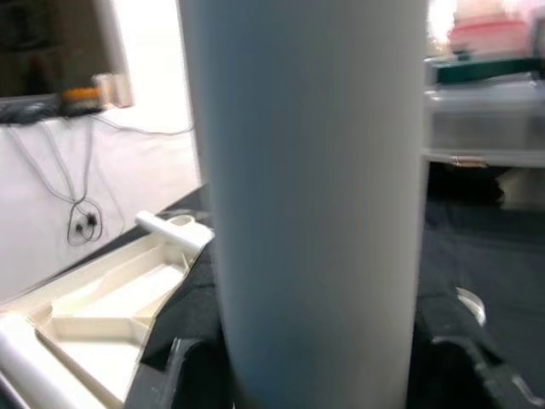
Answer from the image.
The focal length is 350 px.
The estimated depth of the surface at column 329, row 67 from the camera is 50 mm.
Comparing the surface at column 414, row 343 and the surface at column 69, row 372, the smaller distance from the camera belongs to the surface at column 414, row 343.
The depth of the surface at column 254, row 100 is 52 mm.
Along the camera's viewing axis, the surface at column 3, row 386 is 346 mm out.
